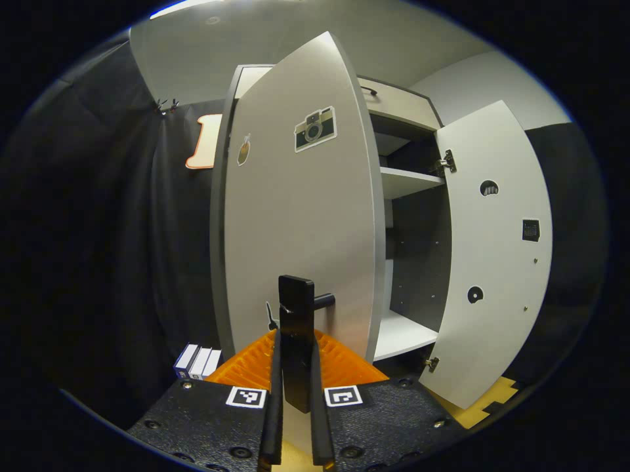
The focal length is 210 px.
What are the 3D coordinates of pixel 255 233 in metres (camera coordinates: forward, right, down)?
(0.227, -0.066, -0.004)

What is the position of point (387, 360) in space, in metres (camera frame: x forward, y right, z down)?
(0.546, 0.251, 0.459)

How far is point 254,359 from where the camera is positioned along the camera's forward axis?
0.306 ft

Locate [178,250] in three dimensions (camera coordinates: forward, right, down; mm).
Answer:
(664, -506, 59)

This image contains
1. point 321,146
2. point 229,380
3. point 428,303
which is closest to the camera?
point 229,380

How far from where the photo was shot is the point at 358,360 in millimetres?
94

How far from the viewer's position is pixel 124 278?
45.1 centimetres

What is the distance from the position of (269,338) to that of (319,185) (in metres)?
0.132

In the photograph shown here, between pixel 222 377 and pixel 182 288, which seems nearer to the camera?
pixel 222 377

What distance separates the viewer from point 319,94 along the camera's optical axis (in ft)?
0.514

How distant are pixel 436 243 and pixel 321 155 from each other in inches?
18.02

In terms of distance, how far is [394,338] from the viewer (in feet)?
1.512

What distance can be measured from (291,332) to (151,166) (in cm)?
91.6

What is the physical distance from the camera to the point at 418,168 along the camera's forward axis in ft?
1.698

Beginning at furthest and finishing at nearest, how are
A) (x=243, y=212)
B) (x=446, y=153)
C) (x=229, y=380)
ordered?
1. (x=446, y=153)
2. (x=243, y=212)
3. (x=229, y=380)

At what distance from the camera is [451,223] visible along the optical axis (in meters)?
0.411

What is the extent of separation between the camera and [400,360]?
54.0 cm

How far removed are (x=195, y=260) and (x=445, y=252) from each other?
0.798 meters

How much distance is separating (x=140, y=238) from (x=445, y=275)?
97.0cm

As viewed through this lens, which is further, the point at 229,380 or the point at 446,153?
the point at 446,153

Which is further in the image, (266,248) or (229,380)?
(266,248)

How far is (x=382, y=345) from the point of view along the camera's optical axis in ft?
1.421

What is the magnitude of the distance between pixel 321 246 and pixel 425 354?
0.553m
